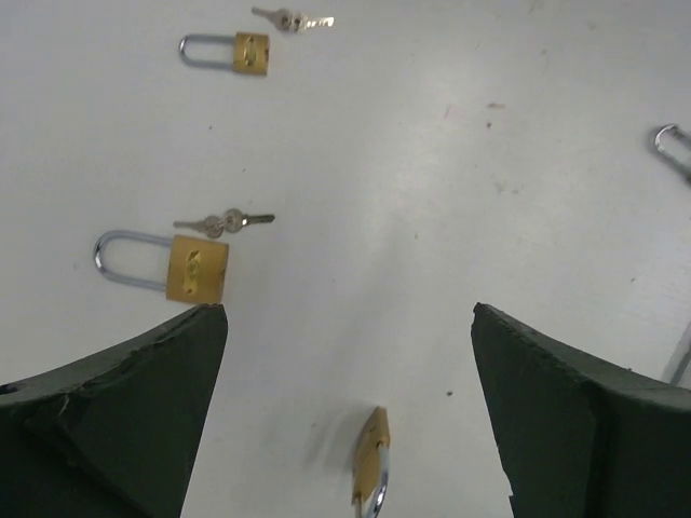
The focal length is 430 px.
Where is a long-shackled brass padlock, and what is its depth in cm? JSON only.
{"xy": [251, 48], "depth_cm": 33.8}
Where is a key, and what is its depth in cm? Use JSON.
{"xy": [235, 220], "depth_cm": 36.4}
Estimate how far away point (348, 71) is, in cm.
34.9
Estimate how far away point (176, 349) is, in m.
0.109
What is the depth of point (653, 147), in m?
0.350
